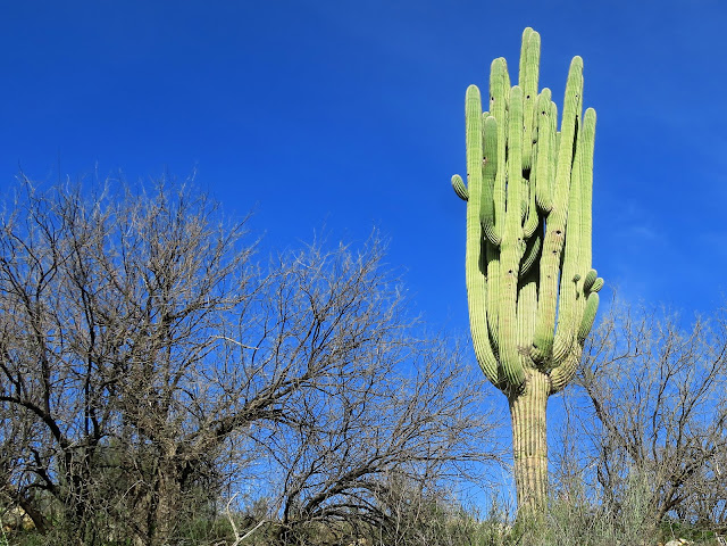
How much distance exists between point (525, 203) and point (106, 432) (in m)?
7.24

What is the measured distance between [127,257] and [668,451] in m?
8.61

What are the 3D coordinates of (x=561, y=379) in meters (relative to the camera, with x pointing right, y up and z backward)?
(3.02, -1.62, -11.75)

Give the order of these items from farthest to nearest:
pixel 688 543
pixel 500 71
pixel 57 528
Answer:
pixel 500 71, pixel 688 543, pixel 57 528

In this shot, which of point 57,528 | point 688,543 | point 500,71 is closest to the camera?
point 57,528

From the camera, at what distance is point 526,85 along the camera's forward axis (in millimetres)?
13195

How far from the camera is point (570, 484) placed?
8453mm

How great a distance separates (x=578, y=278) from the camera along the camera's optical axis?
12.1m

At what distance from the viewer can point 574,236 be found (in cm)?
1238

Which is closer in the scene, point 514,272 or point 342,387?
point 342,387

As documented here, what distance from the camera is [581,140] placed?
43.7ft

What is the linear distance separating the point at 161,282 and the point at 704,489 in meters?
8.53

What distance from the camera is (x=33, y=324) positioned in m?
8.55

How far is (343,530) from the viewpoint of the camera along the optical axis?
30.6 ft

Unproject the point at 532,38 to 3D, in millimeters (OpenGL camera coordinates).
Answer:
(2943, 4093, -13461)

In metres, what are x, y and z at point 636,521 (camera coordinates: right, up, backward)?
(2.86, -2.60, -8.07)

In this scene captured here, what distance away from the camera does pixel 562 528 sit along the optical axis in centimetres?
776

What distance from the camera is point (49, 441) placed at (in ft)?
28.9

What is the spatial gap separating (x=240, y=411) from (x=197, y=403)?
0.50 metres

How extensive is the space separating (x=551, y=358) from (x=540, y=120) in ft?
12.8

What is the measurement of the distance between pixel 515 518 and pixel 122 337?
16.0 ft

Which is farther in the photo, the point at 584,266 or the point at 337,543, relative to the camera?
the point at 584,266

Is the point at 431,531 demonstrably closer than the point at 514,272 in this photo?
Yes
